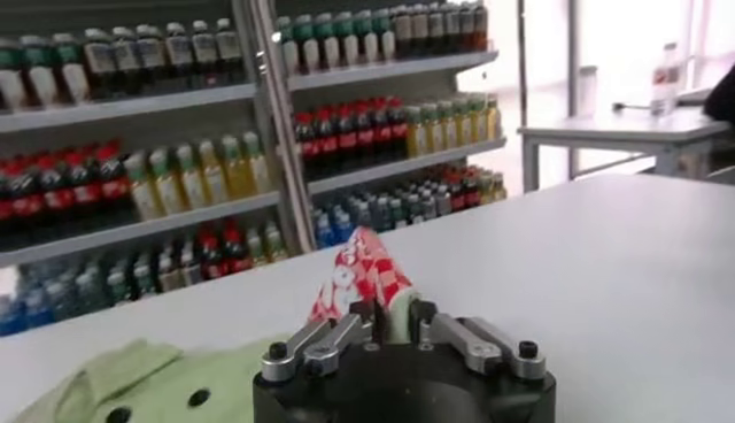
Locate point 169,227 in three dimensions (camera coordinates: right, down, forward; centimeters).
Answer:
(-61.3, 3.5, 114.0)

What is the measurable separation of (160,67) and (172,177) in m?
0.32

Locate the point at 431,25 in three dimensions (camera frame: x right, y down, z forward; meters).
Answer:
(0.224, -0.705, 1.399)

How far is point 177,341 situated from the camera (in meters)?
0.38

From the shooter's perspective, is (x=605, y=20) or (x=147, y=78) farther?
(x=605, y=20)

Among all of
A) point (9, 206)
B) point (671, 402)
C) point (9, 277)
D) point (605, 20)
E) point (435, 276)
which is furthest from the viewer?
point (605, 20)

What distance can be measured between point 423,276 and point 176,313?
0.29 m

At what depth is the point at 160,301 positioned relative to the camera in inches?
18.33

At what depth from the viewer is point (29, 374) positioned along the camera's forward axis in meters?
0.36

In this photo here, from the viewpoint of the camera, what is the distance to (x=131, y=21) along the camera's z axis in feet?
4.04

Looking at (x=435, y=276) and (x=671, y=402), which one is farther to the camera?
(x=435, y=276)

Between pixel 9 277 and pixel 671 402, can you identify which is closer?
pixel 671 402

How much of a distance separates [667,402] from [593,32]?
2.58 m

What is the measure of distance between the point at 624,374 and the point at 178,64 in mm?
1267

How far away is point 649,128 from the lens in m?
1.03

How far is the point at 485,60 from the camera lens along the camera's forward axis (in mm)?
1507

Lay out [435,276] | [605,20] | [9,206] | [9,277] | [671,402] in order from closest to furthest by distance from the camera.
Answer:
1. [671,402]
2. [435,276]
3. [9,206]
4. [9,277]
5. [605,20]

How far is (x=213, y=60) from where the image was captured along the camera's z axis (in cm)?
115.6

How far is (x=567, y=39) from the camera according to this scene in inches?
86.67

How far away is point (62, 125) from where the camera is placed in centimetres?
120.8

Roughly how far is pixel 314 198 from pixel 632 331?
1.30 meters

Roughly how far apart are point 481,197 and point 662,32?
6.435 ft

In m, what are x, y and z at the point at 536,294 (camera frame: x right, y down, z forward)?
(0.171, 0.082, 0.389)
